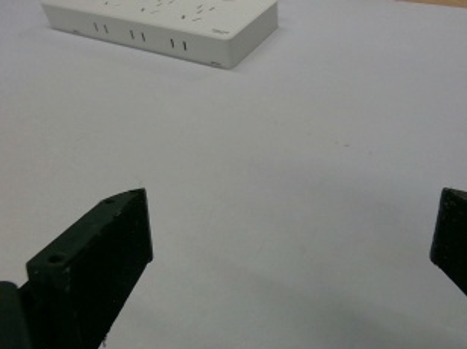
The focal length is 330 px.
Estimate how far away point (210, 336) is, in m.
0.125
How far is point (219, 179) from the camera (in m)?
0.179
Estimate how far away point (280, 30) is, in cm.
30.1
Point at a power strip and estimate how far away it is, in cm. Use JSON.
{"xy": [209, 32], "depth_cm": 24.8}
